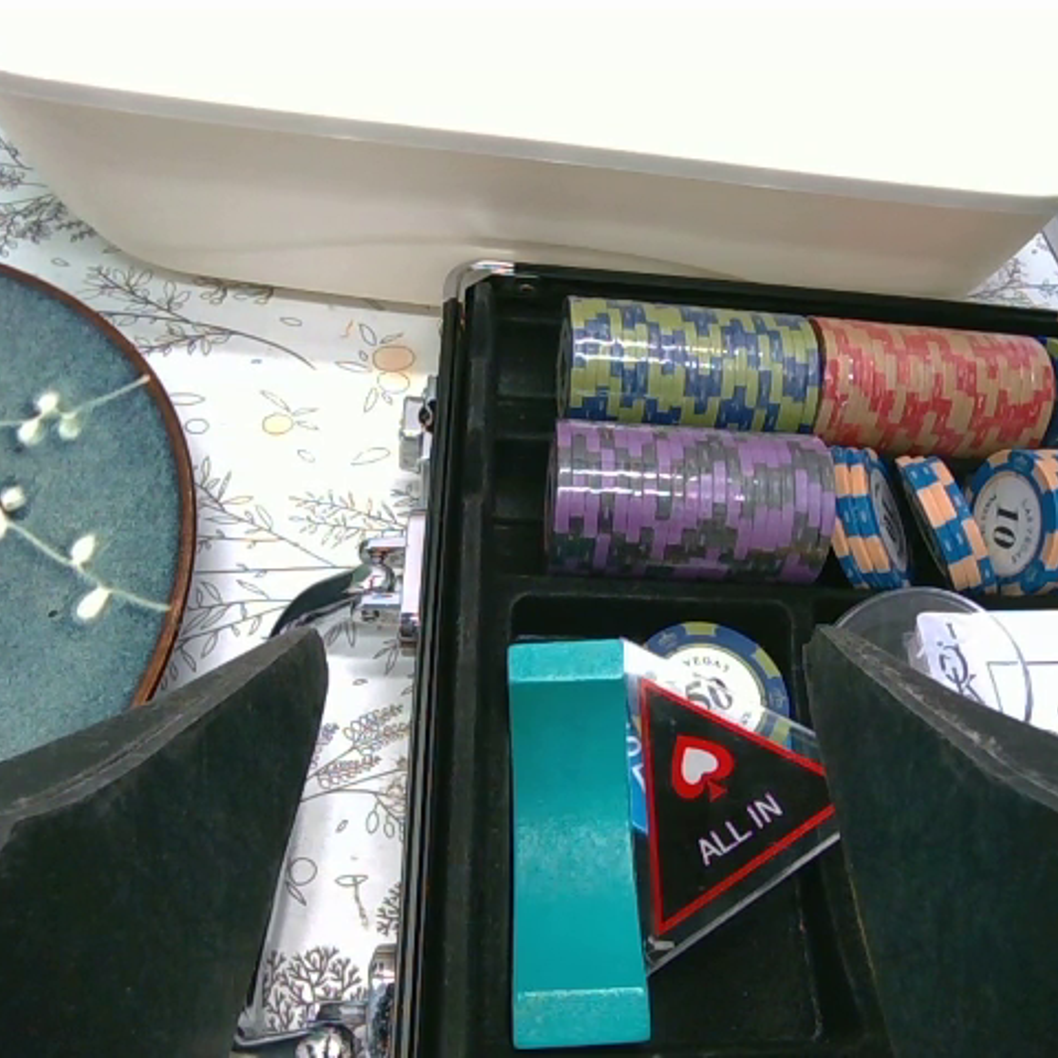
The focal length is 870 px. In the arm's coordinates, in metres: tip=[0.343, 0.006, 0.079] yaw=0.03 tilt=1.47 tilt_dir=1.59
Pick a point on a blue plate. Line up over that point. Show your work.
Blue plate: pixel (29, 486)
Spot straight below the gripper: (542, 730)
Gap right in the image: about -0.129 m
Gap up in the image: about 0.063 m
Image right, in the arm's axes = (cos(yaw), sin(yaw)) = (cos(0.03), sin(0.03)) = (1.000, 0.030)
Image up, in the arm's axes = (-sin(yaw), cos(yaw)) = (-0.030, 1.000)
Move = gap right * image right + gap up * image up = -0.129 * (1.000, 0.030) + 0.063 * (-0.030, 1.000) = (-0.131, 0.059) m
Target = tip + move = (0.343, 0.006) + (-0.131, 0.059) = (0.212, 0.065) m
Distance to move = sqrt((-0.131)^2 + 0.059^2) = 0.144 m
Already lined up (within 0.02 m)? 0.144 >= 0.02, so no
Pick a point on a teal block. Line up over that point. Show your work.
Teal block: pixel (578, 957)
Spot straight below the gripper: (542, 730)
Gap right in the image: about 0.008 m
Gap up in the image: about -0.042 m
Image right, in the arm's axes = (cos(yaw), sin(yaw)) = (cos(0.03), sin(0.03)) = (1.000, 0.030)
Image up, in the arm's axes = (-sin(yaw), cos(yaw)) = (-0.030, 1.000)
Move = gap right * image right + gap up * image up = 0.008 * (1.000, 0.030) + (-0.042) * (-0.030, 1.000) = (0.009, -0.042) m
Target = tip + move = (0.343, 0.006) + (0.009, -0.042) = (0.352, -0.036) m
Distance to move = sqrt(0.009^2 + (-0.042)^2) = 0.043 m
Already lined up (within 0.02 m)? 0.043 >= 0.02, so no
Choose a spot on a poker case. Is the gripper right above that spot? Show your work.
Poker case: pixel (779, 981)
Spot straight below the gripper: (542, 730)
Gap right in the image: about 0.054 m
Gap up in the image: about -0.043 m
Image right, in the arm's axes = (cos(yaw), sin(yaw)) = (cos(0.03), sin(0.03)) = (1.000, 0.030)
Image up, in the arm's axes = (-sin(yaw), cos(yaw)) = (-0.030, 1.000)
Move = gap right * image right + gap up * image up = 0.054 * (1.000, 0.030) + (-0.043) * (-0.030, 1.000) = (0.055, -0.041) m
Target = tip + move = (0.343, 0.006) + (0.055, -0.041) = (0.398, -0.035) m
Distance to move = sqrt(0.055^2 + (-0.041)^2) = 0.069 m
Lined up (within 0.02 m)? 0.069 >= 0.02, so no
